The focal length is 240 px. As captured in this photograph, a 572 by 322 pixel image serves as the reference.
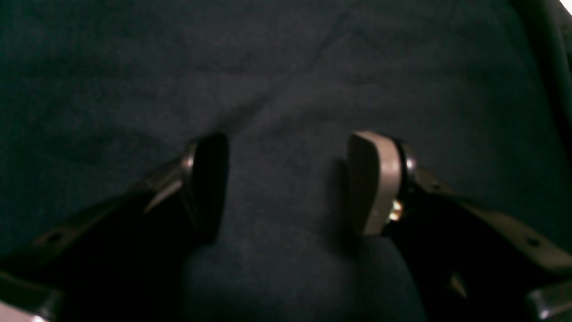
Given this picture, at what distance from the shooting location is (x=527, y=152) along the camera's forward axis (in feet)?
0.518

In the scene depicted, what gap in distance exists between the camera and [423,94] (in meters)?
0.146

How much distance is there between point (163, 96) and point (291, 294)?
10.7 cm

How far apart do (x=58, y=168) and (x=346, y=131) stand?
0.428 feet

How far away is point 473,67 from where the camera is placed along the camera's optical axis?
165 millimetres

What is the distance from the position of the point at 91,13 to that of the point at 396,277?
20.1 centimetres

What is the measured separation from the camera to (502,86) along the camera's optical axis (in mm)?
166

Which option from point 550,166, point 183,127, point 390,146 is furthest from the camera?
point 550,166

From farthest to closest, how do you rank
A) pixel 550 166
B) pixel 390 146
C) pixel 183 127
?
pixel 550 166, pixel 183 127, pixel 390 146

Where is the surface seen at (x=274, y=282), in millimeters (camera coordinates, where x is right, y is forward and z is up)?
(-7, 104, -51)

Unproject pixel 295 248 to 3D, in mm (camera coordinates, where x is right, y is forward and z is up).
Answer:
(2, 108, -38)

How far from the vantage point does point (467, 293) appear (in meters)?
0.061

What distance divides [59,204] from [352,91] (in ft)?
0.473

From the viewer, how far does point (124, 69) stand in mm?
114

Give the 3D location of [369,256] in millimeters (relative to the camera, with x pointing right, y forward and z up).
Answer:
(36, 112, -43)

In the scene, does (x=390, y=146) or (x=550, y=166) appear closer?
(x=390, y=146)

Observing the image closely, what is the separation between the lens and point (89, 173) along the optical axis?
0.104 m

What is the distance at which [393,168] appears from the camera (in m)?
0.074

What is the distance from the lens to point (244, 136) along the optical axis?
0.117 metres

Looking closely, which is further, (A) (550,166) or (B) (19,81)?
(A) (550,166)

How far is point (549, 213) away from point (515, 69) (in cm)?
10.1

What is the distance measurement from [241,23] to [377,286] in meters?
0.160
